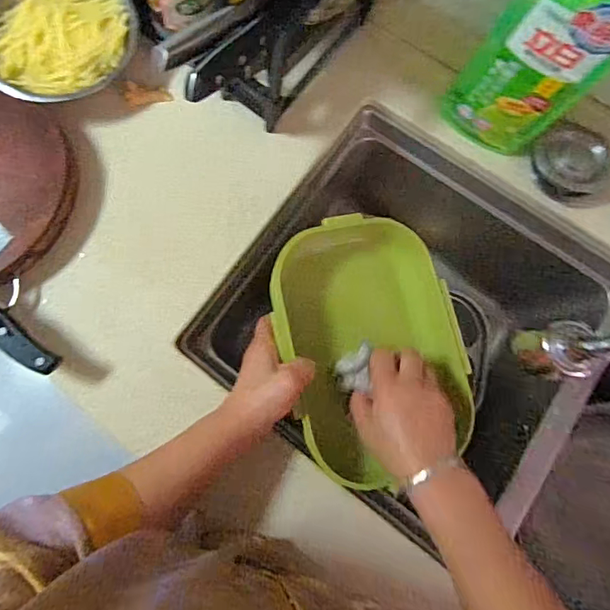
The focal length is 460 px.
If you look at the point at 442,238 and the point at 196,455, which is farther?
the point at 442,238

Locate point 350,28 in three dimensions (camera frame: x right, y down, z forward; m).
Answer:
(0.055, -0.349, 0.553)

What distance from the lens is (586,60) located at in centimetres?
41.1

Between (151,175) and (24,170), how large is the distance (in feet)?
0.458

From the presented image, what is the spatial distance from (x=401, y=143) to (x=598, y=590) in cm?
64.1

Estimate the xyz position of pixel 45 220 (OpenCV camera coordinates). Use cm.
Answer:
(-28.0, -9.1, 45.5)

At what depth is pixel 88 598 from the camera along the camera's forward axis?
247 millimetres

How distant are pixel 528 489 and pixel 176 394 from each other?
39.2 centimetres

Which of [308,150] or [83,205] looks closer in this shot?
[83,205]

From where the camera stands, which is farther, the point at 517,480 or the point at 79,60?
the point at 517,480

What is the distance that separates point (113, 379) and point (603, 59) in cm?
54.1

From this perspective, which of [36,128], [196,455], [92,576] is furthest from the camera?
[36,128]

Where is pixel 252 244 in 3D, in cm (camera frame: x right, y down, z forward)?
(-6.4, -7.4, 52.8)

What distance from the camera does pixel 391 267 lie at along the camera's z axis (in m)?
0.555

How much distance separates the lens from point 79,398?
18.64 inches

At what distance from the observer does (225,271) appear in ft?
1.694

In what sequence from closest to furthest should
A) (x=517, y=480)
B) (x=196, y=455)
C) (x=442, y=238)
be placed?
(x=196, y=455)
(x=517, y=480)
(x=442, y=238)

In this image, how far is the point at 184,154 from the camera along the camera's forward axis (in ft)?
1.717

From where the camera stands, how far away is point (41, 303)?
0.476m

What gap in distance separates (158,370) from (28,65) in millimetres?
386

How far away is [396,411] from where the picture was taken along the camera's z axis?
1.495ft

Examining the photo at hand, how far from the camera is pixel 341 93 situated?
56.6cm

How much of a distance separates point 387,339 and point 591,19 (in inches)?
13.77
